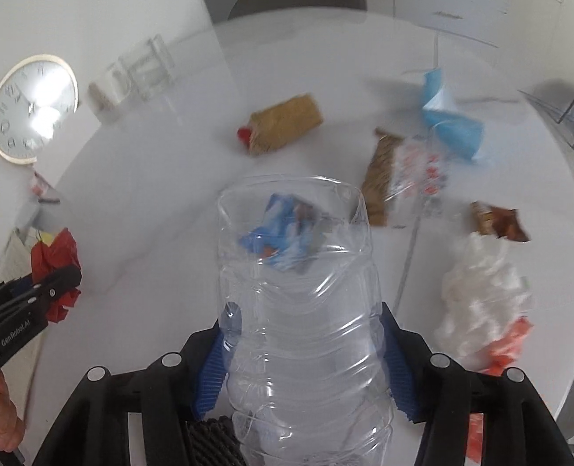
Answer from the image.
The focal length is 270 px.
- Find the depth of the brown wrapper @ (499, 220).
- 19.3 centimetres
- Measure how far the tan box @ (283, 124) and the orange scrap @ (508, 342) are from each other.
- 30.5 centimetres
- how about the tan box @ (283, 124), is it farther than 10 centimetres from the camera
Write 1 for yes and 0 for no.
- 1
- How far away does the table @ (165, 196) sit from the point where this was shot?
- 31.3 centimetres
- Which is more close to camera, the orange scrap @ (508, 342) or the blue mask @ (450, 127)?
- the orange scrap
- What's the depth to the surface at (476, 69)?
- 33.3 centimetres
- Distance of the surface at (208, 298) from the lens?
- 23.8 centimetres
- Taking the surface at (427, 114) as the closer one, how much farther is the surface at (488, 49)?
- 86.2 centimetres
